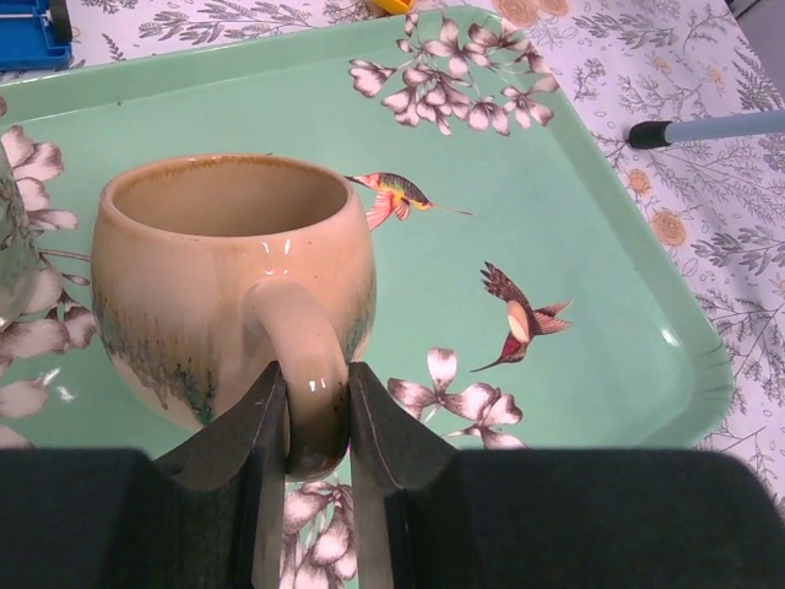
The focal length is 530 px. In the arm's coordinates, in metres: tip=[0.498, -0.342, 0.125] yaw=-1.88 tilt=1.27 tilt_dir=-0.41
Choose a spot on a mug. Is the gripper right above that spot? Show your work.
Mug: pixel (234, 254)
Where the gripper would land: (322, 366)
Offset right in the image ≈ -0.028 m
Offset up in the image ≈ 0.026 m
Image right, in the arm's axes = (cos(yaw), sin(yaw)) = (cos(-1.88), sin(-1.88)) = (-0.304, -0.953)
Image up, in the arm's axes = (-sin(yaw), cos(yaw)) = (0.953, -0.304)
Move = offset right · image right + offset up · image up = -0.028 · (-0.304, -0.953) + 0.026 · (0.953, -0.304) = (0.033, 0.019) m
Goal = tip + move = (0.498, -0.342) + (0.033, 0.019) = (0.531, -0.323) m
Distance to move = √(0.033² + 0.019²) = 0.038 m
Lined up (within 0.02 m)? 0.038 ≥ 0.02, so no
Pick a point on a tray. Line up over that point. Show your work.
Tray: pixel (318, 97)
Where the gripper would land: (322, 366)
Offset right in the image ≈ 0.025 m
Offset up in the image ≈ 0.191 m
Image right, in the arm's axes = (cos(yaw), sin(yaw)) = (cos(-1.88), sin(-1.88)) = (-0.304, -0.953)
Image up, in the arm's axes = (-sin(yaw), cos(yaw)) = (0.953, -0.304)
Move = offset right · image right + offset up · image up = 0.025 · (-0.304, -0.953) + 0.191 · (0.953, -0.304) = (0.174, -0.082) m
Goal = tip + move = (0.498, -0.342) + (0.174, -0.082) = (0.672, -0.424) m
Distance to move = √(0.174² + (-0.082)²) = 0.192 m
Lined up to begin with (within 0.02 m)? 0.192 ≥ 0.02, so no
